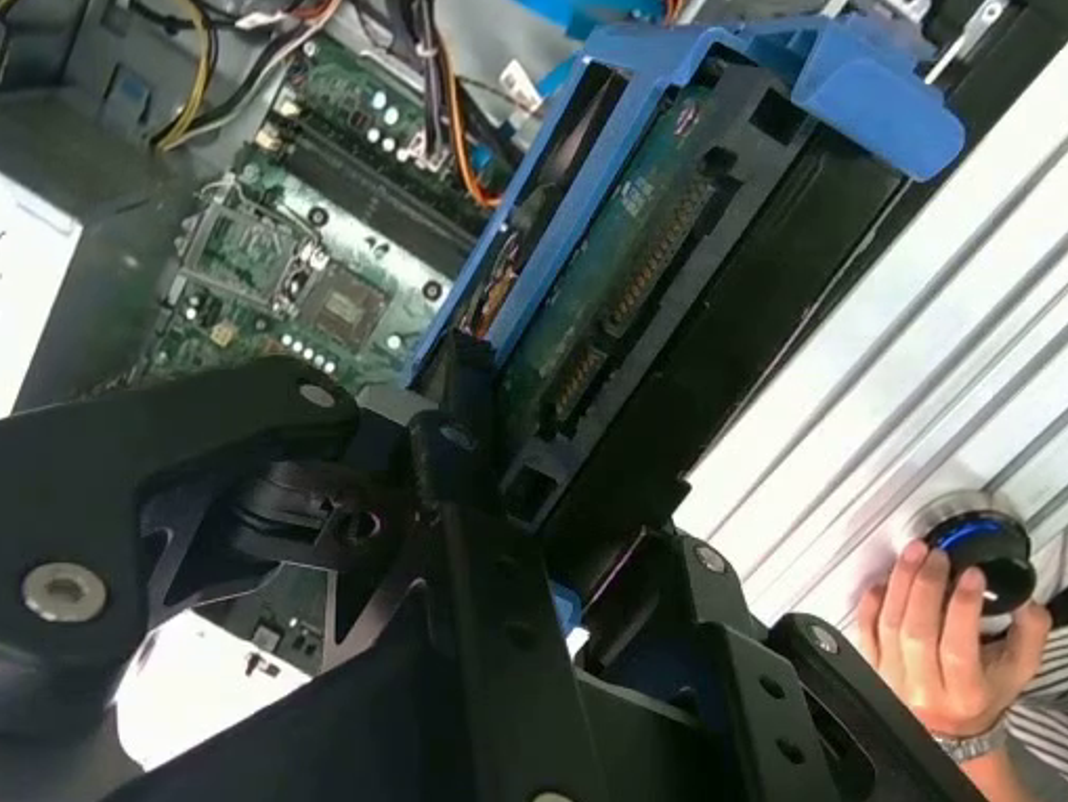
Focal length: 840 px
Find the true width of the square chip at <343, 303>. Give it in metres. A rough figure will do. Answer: About 0.04 m across.
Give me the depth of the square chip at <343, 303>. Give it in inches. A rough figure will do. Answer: 19 in or so.
